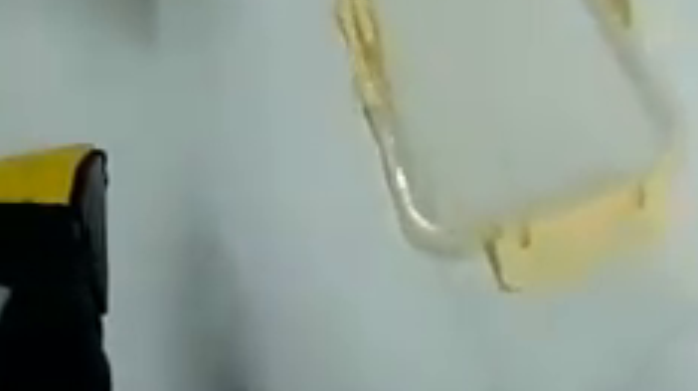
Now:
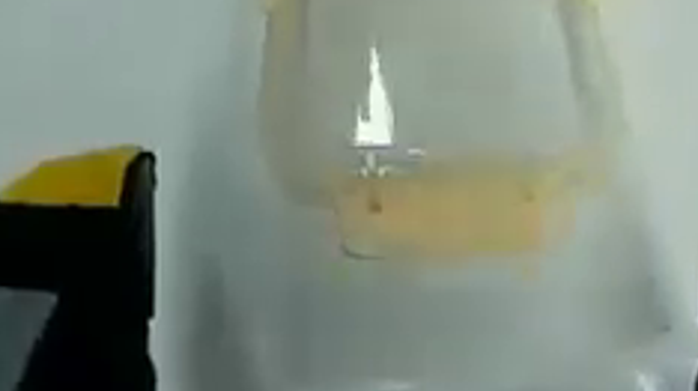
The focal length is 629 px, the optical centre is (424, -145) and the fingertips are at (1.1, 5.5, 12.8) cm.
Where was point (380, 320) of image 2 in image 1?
[543, 337]
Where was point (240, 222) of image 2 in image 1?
[404, 289]
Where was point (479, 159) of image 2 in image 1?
[589, 182]
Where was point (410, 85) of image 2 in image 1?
[510, 137]
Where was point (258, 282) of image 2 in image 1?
[437, 337]
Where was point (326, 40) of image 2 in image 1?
[428, 119]
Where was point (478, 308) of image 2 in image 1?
[629, 301]
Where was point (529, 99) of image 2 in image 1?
[610, 126]
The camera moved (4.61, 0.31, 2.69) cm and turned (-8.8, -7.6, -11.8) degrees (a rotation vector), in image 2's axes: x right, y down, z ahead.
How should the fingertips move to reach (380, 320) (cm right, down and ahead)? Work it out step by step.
In image 1: (543, 337)
Lens distortion: too large to triangulate
Depth by eye ≈ 13.8 cm
Right of the camera ≈ -1.2 cm
Down from the camera ≈ 12.8 cm
From the fingertips = (right, down, depth) − fingertips = (-1.2, 12.8, 13.8) − (1.1, 5.5, 12.8) = (-2.3, 7.3, 1.0) cm
Between the fingers? no
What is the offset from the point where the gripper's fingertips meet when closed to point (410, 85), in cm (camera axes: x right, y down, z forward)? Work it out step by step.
In image 1: (510, 137)
Lens distortion: significant, but it mostly cancels in the depth
Without the rotation = (510, 137) rotated by (8.8, 7.6, 11.8) degrees = (541, 52)
Parallax in x = 541 − 410 = 131 px
Pixels from centre = 541 − 424 = 117 px
Depth = (focal length × move right − pixels from centre × move ahead) / parallax = (629 × 4.61 − 117 × 2.69) / 131 = (2899.69 − 314.73) / 131 = 2584.96 / 131 = 19.7 cm
Right of the camera ≈ -0.5 cm
Down from the camera ≈ 7.6 cm
From the fingertips = (right, down, depth) − fingertips = (-0.5, 7.6, 19.7) − (1.1, 5.5, 12.8) = (-1.6, 2.1, 6.9) cm
Between the fingers? no
